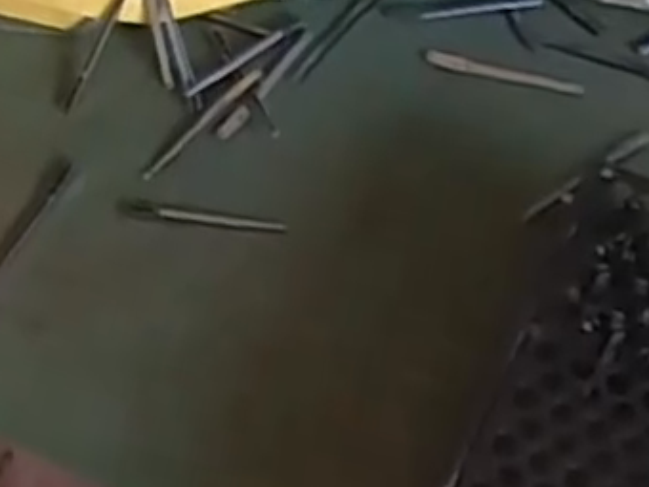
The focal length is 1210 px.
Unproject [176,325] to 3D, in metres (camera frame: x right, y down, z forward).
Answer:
(-0.060, 0.033, 0.484)

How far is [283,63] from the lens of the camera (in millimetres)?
521

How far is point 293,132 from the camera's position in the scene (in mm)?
508

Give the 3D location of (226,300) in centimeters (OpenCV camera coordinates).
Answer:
(-4.0, 2.3, 48.6)

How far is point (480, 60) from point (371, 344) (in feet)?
0.449

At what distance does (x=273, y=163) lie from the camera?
1.649ft

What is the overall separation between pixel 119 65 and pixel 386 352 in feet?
0.561

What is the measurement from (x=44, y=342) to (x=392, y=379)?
5.44 inches

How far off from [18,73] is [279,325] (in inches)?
6.38

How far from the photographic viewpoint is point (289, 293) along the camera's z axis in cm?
48.5

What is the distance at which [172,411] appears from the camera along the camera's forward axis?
47.4 centimetres

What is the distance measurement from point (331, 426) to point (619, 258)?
0.131 metres

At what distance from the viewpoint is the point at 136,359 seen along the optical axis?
0.480 m

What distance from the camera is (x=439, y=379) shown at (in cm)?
46.8

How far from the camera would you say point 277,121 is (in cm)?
50.9

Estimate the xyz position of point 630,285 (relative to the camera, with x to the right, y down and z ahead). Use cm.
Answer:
(9.9, 1.3, 40.2)

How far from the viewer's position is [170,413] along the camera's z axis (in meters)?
0.474

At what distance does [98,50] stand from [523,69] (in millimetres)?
185
